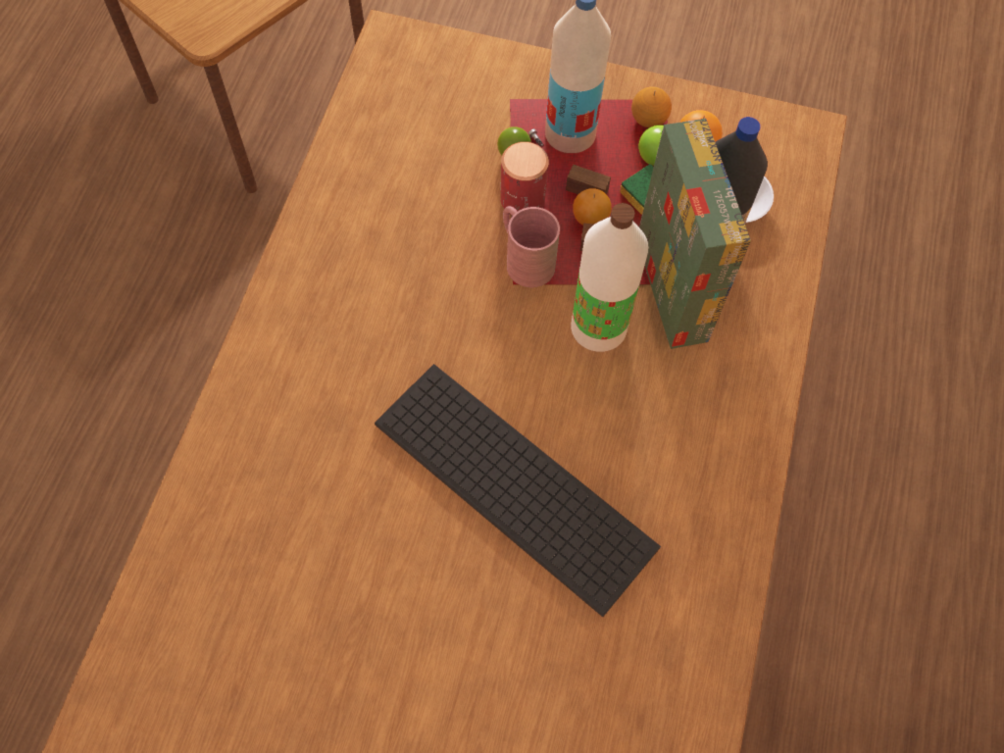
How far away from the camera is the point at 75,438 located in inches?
87.34

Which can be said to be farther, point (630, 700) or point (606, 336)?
point (606, 336)

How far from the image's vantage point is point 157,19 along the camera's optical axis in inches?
83.49

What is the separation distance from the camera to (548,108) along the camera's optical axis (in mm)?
1726

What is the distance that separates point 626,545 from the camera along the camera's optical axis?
147.1 centimetres

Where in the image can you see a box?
(691, 232)

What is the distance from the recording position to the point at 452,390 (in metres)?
1.570

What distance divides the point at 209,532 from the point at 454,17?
5.701 feet

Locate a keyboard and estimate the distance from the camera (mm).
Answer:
[519,488], 1505 mm

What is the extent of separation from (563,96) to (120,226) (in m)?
1.267

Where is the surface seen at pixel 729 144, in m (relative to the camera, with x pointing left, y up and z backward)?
(-0.315, 0.321, -1.450)

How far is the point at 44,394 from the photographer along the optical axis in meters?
2.261

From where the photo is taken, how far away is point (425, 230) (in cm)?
171.2

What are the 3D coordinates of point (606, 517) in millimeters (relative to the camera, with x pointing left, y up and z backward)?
(-148, -200, -1492)

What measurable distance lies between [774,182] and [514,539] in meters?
0.765

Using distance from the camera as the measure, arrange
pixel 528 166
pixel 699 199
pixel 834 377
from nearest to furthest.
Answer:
pixel 699 199
pixel 528 166
pixel 834 377

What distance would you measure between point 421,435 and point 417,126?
1.904 ft

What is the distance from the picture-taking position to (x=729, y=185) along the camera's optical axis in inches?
55.34

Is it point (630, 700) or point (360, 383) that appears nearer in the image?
point (630, 700)
